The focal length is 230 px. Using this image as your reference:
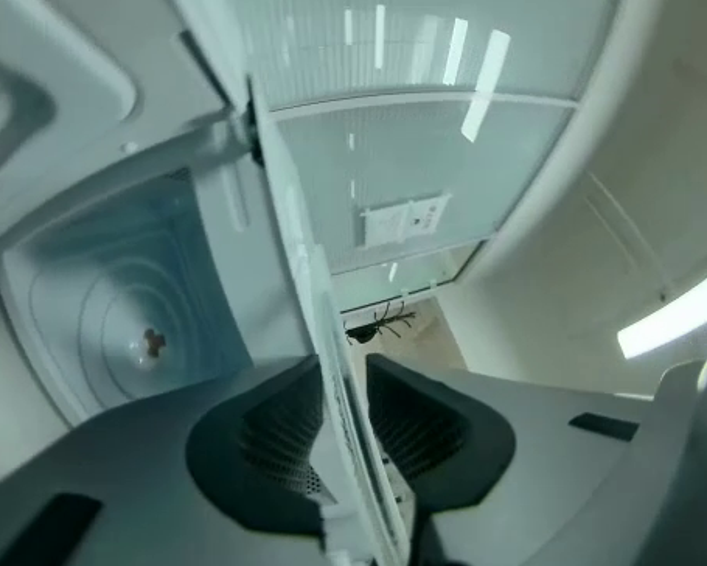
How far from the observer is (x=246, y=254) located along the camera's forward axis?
9.4 centimetres

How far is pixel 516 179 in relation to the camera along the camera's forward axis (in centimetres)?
114.3

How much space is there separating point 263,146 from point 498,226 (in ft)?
6.268

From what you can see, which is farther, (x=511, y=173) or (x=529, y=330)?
(x=529, y=330)

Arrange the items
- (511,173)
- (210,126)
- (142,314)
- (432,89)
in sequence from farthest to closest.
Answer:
(511,173) > (432,89) > (142,314) > (210,126)

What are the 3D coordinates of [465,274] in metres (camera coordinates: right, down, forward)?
(1.123, -0.063, 2.254)

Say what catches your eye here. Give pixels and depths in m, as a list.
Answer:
- turntable plate (132, 313): 0.211 m

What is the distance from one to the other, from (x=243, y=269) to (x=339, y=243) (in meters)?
1.162

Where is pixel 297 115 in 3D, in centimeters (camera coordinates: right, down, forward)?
(-16.7, -49.3, 57.8)

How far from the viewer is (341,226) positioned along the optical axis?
1119 millimetres

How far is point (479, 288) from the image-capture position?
2.509m

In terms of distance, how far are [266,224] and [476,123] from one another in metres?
1.044

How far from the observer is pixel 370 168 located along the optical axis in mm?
849

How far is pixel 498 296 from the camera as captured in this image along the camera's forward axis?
2.474m

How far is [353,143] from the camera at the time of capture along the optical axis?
731mm

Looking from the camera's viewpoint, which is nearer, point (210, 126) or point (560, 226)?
point (210, 126)

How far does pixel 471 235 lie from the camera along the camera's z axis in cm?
158.6
